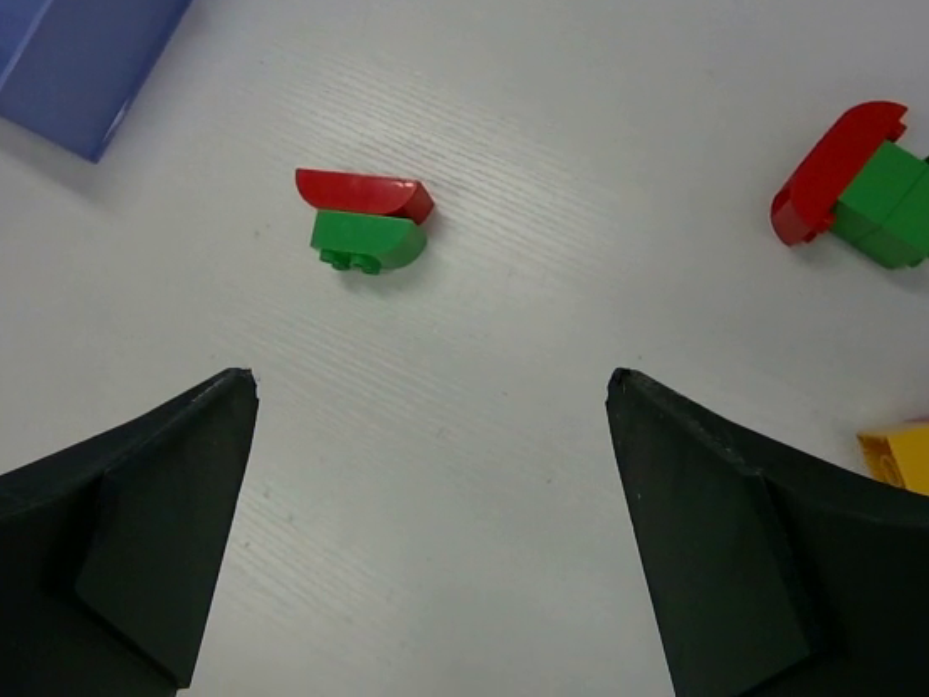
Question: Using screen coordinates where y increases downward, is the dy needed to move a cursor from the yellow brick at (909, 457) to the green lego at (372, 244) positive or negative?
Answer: negative

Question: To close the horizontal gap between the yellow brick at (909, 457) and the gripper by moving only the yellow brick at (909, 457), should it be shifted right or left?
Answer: left

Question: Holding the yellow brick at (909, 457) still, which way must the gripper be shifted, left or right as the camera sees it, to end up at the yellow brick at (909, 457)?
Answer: right

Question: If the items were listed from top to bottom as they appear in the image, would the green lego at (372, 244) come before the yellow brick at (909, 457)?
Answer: yes

